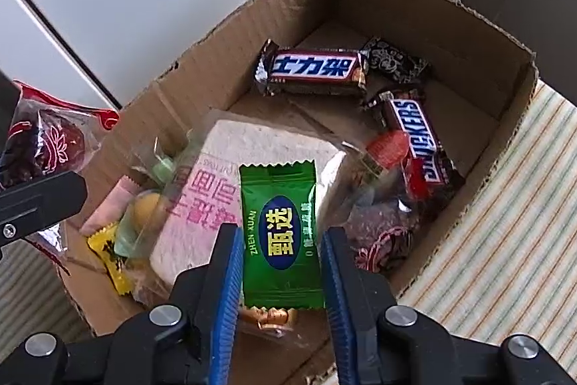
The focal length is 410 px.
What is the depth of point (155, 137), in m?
0.255
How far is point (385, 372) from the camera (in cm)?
6.6
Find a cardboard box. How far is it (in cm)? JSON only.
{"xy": [334, 0], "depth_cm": 29.3}
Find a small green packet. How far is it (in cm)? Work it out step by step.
Location: (282, 276)
Edges: (275, 165), (284, 307)
Span in the image = sqrt((284 - 275)^2 + (307 - 165)^2) = 142 px
Real span: about 4.7 cm
Distance from the camera = focal length * real span / span in the image = 410 * 4.7 / 142 = 13.6 cm
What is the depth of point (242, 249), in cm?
12.3
